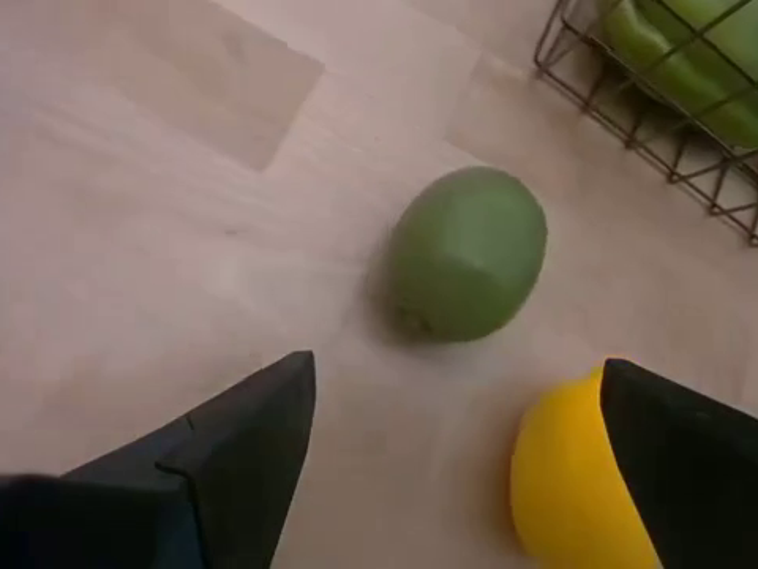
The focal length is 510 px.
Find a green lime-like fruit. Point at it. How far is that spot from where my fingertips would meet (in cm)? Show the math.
Where the fingertips would meet: pixel (466, 373), depth ~ 10.9 cm
Green lime-like fruit: pixel (468, 255), depth ~ 15.7 cm
Ahead = object depth - fingertip depth = 15.7 - 10.9 = 4.8 cm
Right of the fingertips ~ 0.5 cm
Down from the fingertips ~ -2.8 cm
Distance = sqrt(ahead**2 + right**2 + down**2) = sqrt(4.8**2 + 0.5**2 + (-2.8)**2) = 5.6 cm
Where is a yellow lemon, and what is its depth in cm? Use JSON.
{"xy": [572, 484], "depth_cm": 15.8}
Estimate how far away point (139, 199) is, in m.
0.169
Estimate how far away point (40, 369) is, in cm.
15.2
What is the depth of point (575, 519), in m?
0.155
